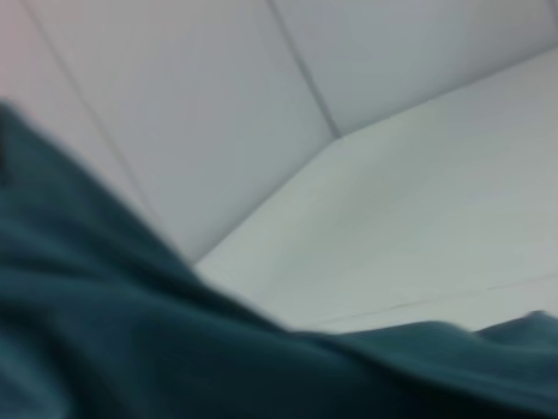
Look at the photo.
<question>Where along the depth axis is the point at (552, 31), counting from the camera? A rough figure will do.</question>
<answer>92 cm</answer>
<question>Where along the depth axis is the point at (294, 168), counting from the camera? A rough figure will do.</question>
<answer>112 cm</answer>
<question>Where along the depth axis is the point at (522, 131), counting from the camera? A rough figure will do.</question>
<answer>70 cm</answer>
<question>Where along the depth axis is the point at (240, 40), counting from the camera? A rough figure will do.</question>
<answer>108 cm</answer>
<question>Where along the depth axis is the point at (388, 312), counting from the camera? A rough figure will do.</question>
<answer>50 cm</answer>
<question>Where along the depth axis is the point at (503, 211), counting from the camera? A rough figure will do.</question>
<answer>55 cm</answer>
